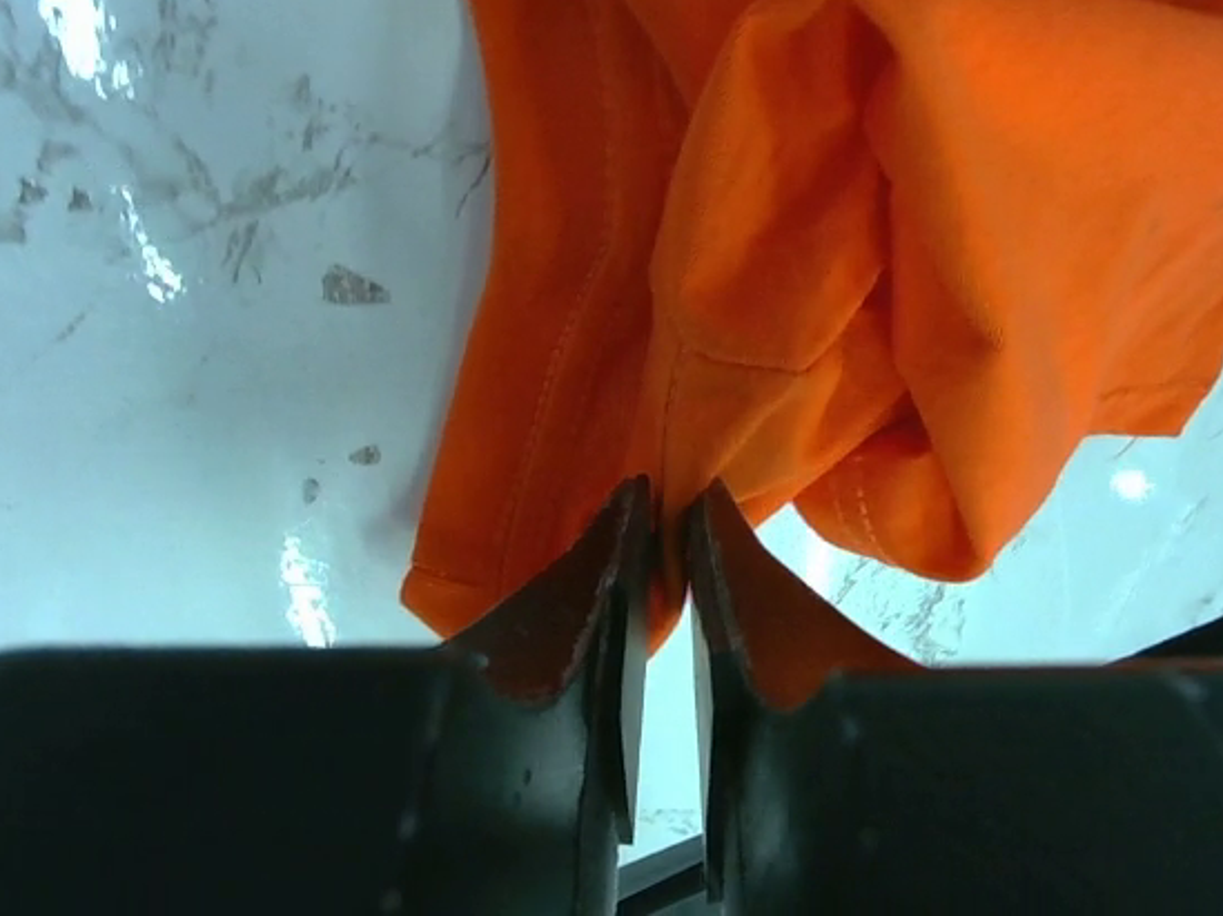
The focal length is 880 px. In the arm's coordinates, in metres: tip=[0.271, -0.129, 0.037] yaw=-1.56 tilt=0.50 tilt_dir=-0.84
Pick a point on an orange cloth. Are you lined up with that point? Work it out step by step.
Orange cloth: at (914, 159)
Spot straight below the gripper: (666, 493)
Gap right in the picture ≈ 0.037 m
Gap up in the picture ≈ 0.055 m
Picture right, in the arm's axes = (cos(yaw), sin(yaw)) = (cos(-1.56), sin(-1.56)) = (0.011, -1.000)
Picture up, in the arm's axes = (-sin(yaw), cos(yaw)) = (1.000, 0.011)
Move = gap right × picture right + gap up × picture up = 0.037 × (0.011, -1.000) + 0.055 × (1.000, 0.011) = (0.055, -0.036) m
New position = tip + move = (0.271, -0.129) + (0.055, -0.036) = (0.326, -0.165) m
Length of the move = √(0.055² + (-0.036)²) = 0.066 m
Lined up (within 0.02 m)? 0.066 ≥ 0.02, so no
